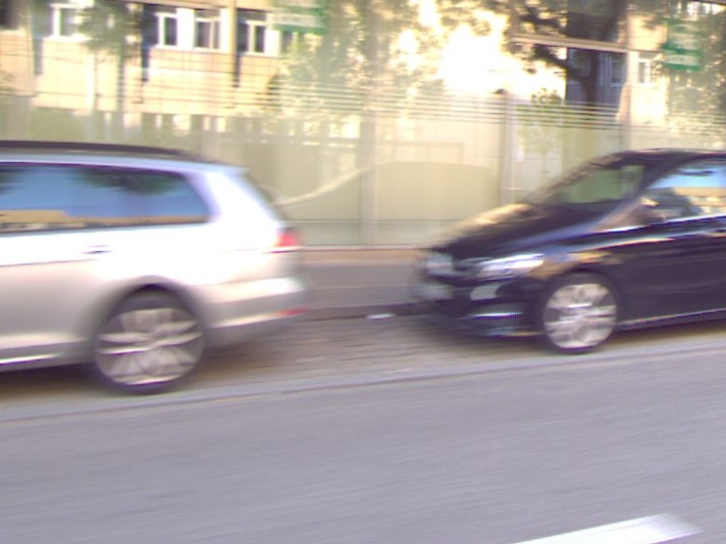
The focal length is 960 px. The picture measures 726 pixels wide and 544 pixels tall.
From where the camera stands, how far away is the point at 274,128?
38.2ft

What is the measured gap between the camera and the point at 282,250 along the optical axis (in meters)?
6.77

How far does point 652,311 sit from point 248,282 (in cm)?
321

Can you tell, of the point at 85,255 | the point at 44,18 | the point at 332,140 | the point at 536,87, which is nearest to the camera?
the point at 85,255

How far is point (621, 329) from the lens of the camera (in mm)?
8022

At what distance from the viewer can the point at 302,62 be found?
11835 mm

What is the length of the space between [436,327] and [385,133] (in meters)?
4.45

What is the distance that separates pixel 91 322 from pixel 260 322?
0.99 meters

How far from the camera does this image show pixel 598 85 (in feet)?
53.5

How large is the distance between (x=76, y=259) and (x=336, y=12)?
6.44 m

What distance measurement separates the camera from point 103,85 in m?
11.0

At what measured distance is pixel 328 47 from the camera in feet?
39.1

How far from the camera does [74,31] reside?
11.0m

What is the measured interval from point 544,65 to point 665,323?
1116 centimetres

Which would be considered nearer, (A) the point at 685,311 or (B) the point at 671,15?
(A) the point at 685,311

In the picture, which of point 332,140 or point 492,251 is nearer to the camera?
point 492,251

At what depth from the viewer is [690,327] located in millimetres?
8035

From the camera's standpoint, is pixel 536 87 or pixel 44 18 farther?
pixel 536 87

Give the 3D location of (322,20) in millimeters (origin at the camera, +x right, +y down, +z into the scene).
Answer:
(-474, -2914, 11819)

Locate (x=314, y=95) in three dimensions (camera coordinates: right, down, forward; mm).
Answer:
(-569, -2042, 11816)

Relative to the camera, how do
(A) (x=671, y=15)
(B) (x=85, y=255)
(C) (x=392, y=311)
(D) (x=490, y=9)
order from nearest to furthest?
(B) (x=85, y=255)
(C) (x=392, y=311)
(A) (x=671, y=15)
(D) (x=490, y=9)

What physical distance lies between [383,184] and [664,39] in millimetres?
4556

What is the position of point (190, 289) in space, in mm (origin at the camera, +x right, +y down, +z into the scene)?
(-1044, 91, 6495)
